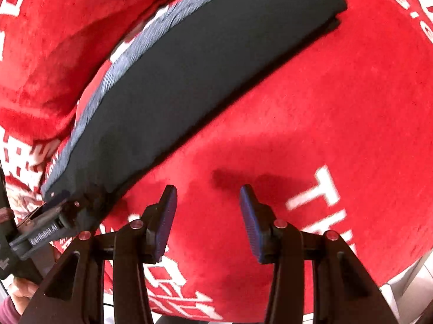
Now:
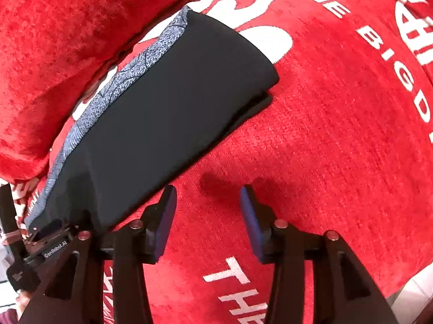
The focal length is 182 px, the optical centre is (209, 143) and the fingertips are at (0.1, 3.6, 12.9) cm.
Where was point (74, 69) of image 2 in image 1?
[123, 3]
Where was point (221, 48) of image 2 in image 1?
out of view
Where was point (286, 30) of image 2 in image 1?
out of view
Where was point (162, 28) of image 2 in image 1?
out of view
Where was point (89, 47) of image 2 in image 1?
out of view
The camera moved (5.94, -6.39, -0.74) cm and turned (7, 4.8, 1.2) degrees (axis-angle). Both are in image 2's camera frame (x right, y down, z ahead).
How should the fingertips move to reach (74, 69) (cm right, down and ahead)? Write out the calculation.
In image 1: (123, 3)
Lens distortion: too large to triangulate
Estimated depth ~ 19.7 cm
Right of the camera ~ -19.9 cm
Down from the camera ~ -10.9 cm
Offset = (right, down, depth) - fingertips = (-19.9, -10.9, 19.7) - (0.1, 3.6, 12.9) = (-20.0, -14.5, 6.8) cm
Between the fingers? no
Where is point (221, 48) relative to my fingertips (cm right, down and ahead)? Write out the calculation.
In image 1: out of view, so can't triangulate
Estimated depth ~ 14.1 cm
Right of the camera ~ 1.1 cm
Down from the camera ~ -8.1 cm
Offset = (right, down, depth) - fingertips = (1.1, -8.1, 14.1) - (0.1, 3.6, 12.9) = (1.0, -11.7, 1.2) cm
Between the fingers? no
